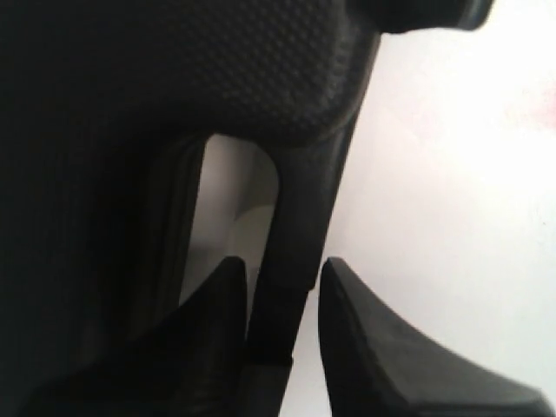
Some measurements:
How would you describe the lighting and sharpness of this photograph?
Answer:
The dark areas are deeply shadowed against a bright background, and the image is somewhat soft.
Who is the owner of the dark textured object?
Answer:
The photograph cannot show this.
how about the spot at pixel (414, 396), is it farther than 3 centimetres from the camera
Answer:
Yes.
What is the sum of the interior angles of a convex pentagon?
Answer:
The interior angles of a convex pentagon sum to 540 degrees.
The spot at pixel (430, 323) and the spot at pixel (249, 133): distance? No need to be exact. Tell me briefly.
Answer:
About 10 centimetres, straight-line.
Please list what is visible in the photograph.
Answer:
A dark object with a textured surface and a bar-like part, two dark gripper fingers, and a pale background surface are visible.
Please report the distance between the lens and the handle bar @ (300, 234). No need to be exact. Tell me briefly.
Answer:
The handle bar @ (300, 234) sits about 10 centimetres away.
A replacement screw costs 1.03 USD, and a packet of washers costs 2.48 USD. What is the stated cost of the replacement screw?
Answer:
1.03 USD
